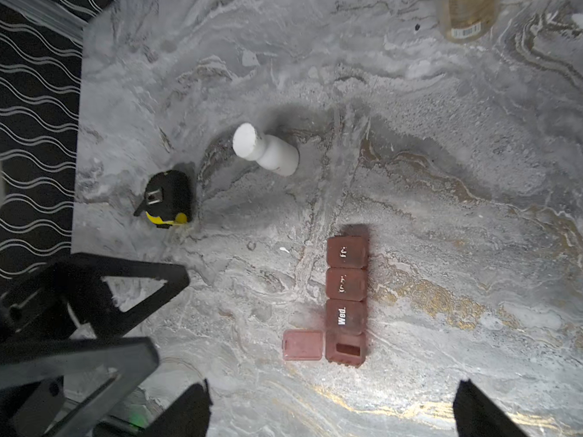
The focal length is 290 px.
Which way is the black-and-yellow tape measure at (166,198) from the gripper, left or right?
left

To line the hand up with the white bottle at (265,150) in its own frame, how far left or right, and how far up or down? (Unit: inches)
left: 2.5 in, up: 1.0 in

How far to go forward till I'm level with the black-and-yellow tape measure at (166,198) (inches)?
12.5 in

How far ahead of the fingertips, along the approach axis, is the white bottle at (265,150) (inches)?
9.2 in

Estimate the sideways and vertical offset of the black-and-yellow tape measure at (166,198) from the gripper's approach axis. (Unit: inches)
left: 8.8 in, down: 2.1 in

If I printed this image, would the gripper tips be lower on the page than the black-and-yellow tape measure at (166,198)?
yes

